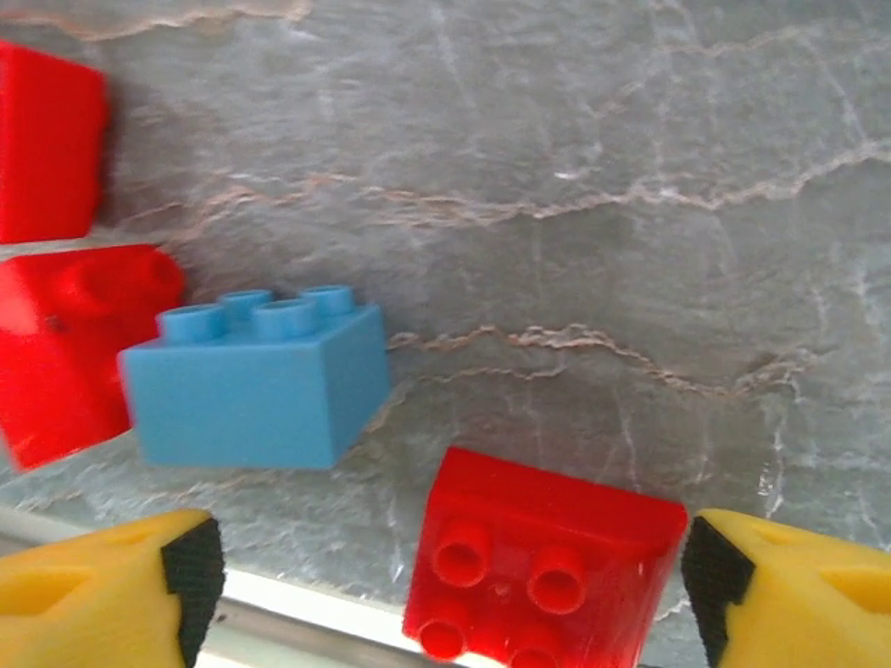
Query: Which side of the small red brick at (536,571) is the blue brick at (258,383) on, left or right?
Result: left
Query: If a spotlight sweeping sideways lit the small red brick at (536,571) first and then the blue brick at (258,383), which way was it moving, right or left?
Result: left
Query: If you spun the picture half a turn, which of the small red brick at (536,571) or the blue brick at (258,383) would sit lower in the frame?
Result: the blue brick
